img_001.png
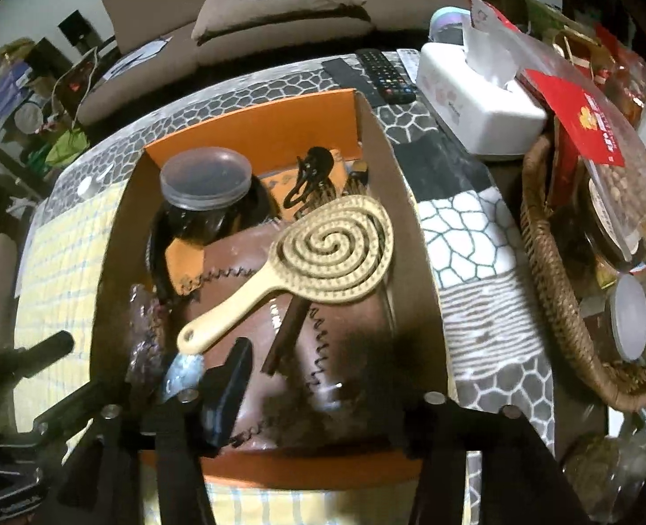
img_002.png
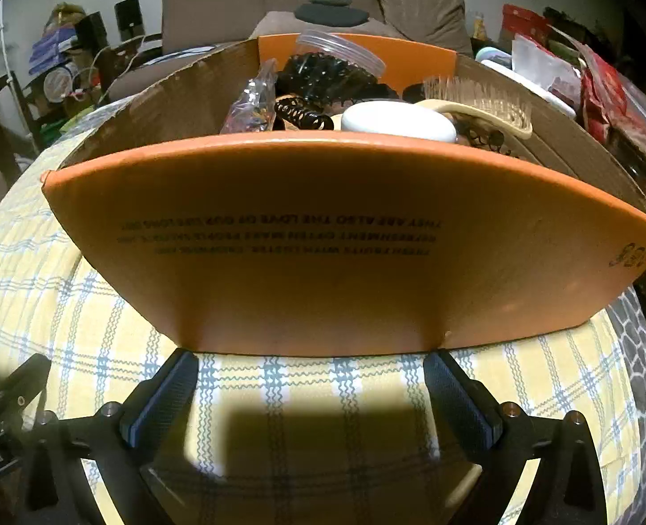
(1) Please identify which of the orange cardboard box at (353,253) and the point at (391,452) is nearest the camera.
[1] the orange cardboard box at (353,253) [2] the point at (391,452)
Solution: 1
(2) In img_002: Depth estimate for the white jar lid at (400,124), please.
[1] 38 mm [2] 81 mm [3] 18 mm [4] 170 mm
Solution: 2
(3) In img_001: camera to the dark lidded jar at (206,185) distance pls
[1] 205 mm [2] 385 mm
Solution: 1
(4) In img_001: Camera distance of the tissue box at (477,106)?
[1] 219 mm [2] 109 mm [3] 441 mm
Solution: 1
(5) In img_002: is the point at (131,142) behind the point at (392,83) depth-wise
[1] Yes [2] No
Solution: 2
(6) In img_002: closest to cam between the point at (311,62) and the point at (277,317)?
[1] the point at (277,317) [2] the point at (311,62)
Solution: 1
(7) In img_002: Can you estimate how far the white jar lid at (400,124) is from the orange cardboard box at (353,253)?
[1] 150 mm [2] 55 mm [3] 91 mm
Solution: 2
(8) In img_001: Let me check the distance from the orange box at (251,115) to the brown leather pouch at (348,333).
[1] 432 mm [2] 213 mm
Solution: 2
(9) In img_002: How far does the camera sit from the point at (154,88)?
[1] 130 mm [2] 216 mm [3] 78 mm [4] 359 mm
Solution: 3
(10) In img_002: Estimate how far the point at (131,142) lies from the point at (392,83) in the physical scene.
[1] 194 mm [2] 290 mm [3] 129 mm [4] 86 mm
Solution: 2
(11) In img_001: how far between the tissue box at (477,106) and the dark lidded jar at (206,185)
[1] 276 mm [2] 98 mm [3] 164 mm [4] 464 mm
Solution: 1
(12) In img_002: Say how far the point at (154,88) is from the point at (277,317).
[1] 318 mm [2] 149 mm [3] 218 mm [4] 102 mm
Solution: 4
